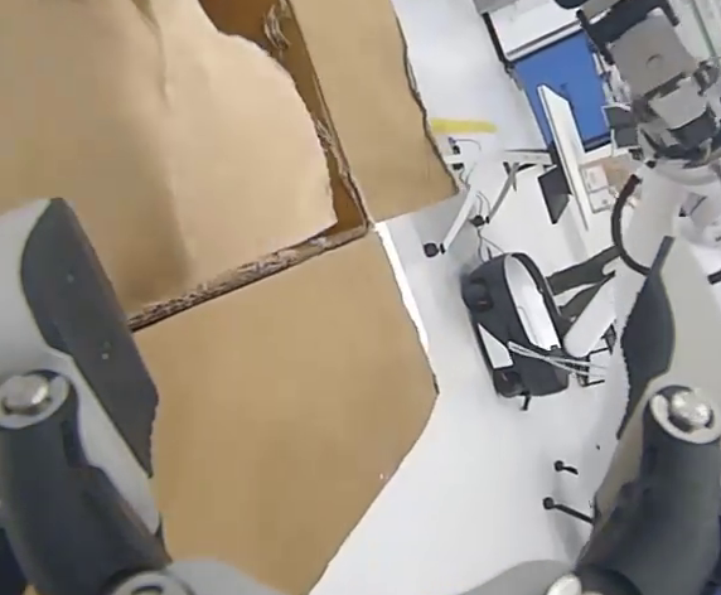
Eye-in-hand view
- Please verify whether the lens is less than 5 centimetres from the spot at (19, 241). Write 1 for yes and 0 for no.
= 0
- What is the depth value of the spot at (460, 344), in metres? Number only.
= 2.902
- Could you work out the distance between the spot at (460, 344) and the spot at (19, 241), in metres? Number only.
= 2.867
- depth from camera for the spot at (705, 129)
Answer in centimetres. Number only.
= 35.6
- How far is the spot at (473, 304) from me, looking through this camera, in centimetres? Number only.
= 305.7
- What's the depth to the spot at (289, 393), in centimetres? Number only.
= 27.2
